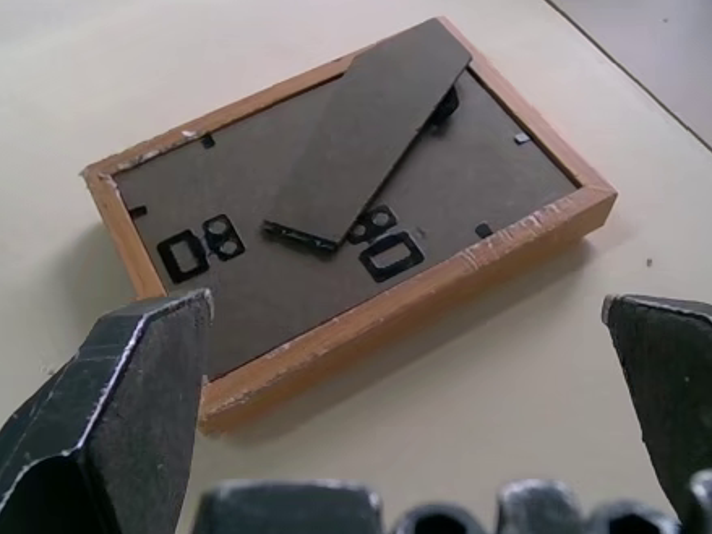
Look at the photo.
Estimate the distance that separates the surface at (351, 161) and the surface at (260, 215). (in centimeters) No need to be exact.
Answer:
They're about 4 cm apart.
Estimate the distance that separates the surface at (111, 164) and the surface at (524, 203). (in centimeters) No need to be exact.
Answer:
They're about 16 cm apart.
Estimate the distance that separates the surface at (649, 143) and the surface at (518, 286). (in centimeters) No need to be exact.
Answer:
They're about 9 cm apart.
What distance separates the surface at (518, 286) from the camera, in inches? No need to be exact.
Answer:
9 in from the camera.
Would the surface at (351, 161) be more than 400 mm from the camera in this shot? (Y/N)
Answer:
N
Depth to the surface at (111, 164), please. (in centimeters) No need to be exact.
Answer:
That's 25 cm.
